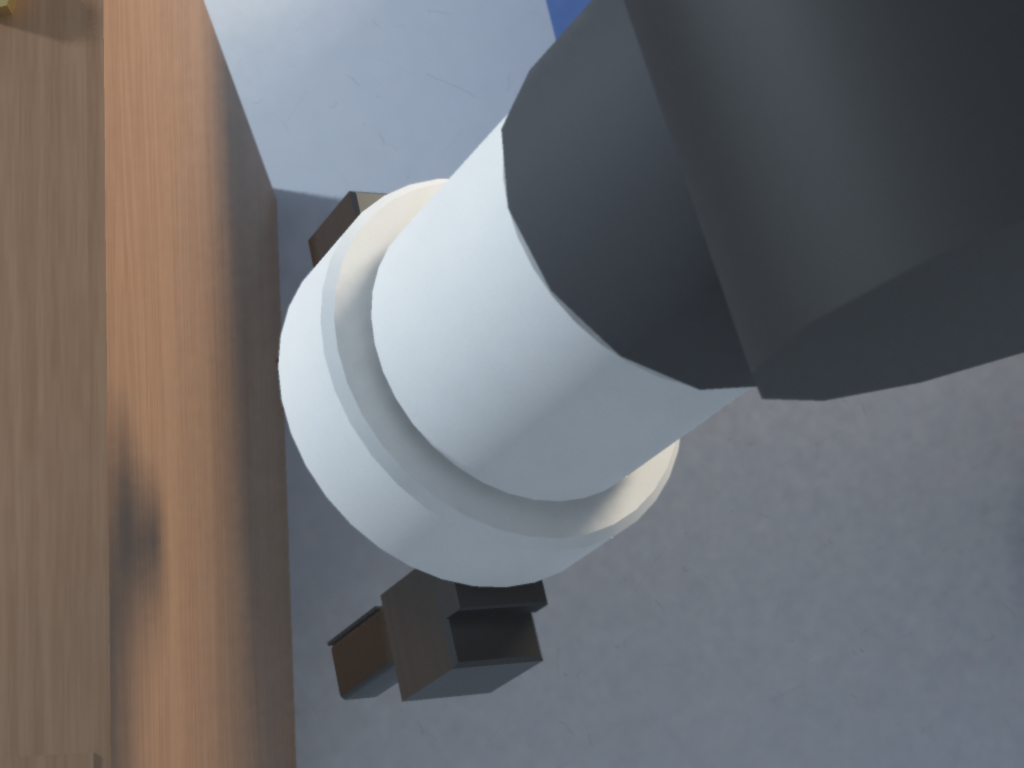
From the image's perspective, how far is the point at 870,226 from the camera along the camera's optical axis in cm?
22.1

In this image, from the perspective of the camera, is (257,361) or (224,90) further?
(257,361)

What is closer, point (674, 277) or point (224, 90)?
point (674, 277)

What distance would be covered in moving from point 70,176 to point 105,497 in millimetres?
74

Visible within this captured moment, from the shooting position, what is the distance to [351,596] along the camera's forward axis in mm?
719

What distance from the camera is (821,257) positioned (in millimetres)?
227

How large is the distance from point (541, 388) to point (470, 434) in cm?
2.3

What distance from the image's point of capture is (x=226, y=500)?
561mm

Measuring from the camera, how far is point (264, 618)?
24.97 inches

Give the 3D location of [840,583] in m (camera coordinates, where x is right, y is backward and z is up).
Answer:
(0.131, -0.720, -0.079)

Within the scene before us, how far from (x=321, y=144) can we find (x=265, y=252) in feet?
0.260

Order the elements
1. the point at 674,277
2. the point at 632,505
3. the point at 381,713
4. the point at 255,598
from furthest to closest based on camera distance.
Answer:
1. the point at 381,713
2. the point at 255,598
3. the point at 632,505
4. the point at 674,277

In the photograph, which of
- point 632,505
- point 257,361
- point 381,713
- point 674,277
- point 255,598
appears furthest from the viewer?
point 381,713

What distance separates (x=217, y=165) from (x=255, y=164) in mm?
105

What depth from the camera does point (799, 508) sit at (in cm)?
72.8

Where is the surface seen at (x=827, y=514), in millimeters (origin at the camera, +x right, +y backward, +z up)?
(127, -727, -52)

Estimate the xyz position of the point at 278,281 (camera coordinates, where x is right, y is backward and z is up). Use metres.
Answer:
(-0.096, -0.746, 0.042)

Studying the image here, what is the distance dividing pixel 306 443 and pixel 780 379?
0.122m

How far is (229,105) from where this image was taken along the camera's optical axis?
24.64 inches

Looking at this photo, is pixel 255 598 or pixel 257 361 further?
pixel 257 361

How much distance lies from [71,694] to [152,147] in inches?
6.11

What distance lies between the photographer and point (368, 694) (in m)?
0.415

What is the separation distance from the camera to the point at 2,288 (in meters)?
0.399
